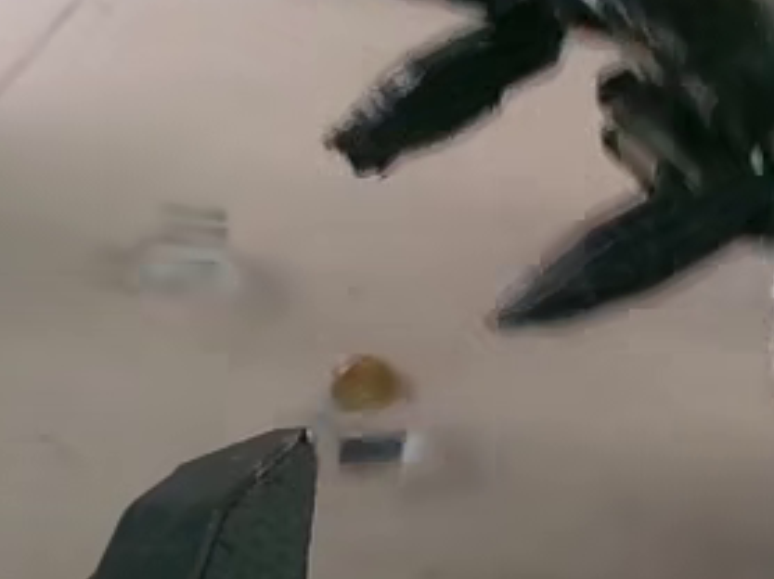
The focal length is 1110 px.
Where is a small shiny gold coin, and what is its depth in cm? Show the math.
Pixel: (363, 385)
Edge pixels: (332, 382), (405, 382)
Apparent span = 405 - 332 = 73 px
True span ≈ 2.8 cm
Depth = focal length * true span / apparent span = 1110 * 2.8 / 73 = 42.6 cm
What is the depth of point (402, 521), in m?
0.371
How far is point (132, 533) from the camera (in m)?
0.075
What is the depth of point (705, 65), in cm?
26.1
